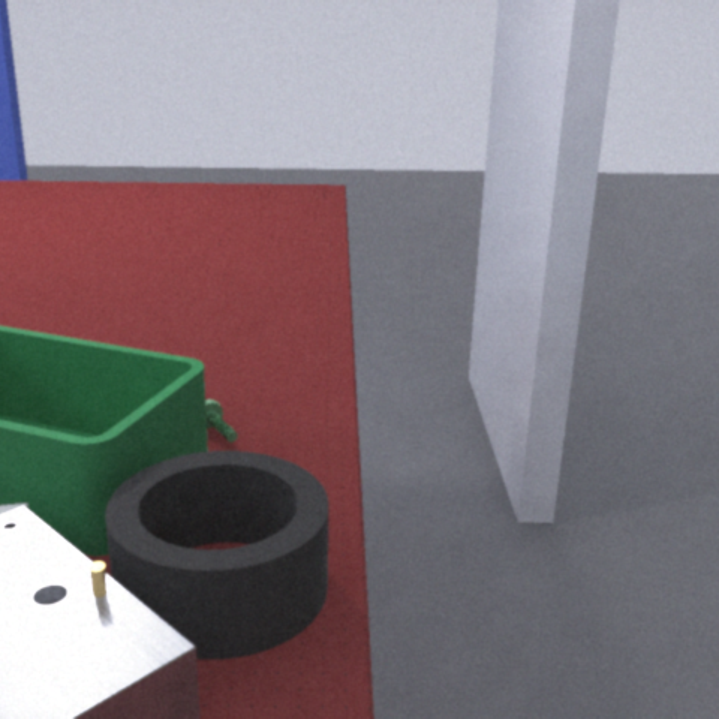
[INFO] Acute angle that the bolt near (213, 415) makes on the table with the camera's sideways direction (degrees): 58 degrees
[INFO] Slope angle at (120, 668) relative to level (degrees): 0 degrees
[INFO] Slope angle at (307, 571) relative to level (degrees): 90 degrees
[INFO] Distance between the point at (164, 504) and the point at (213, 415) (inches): 5.7 inches
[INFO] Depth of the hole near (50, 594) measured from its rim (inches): 0.3 inches
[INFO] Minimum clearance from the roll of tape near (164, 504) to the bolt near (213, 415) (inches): 3.4 inches
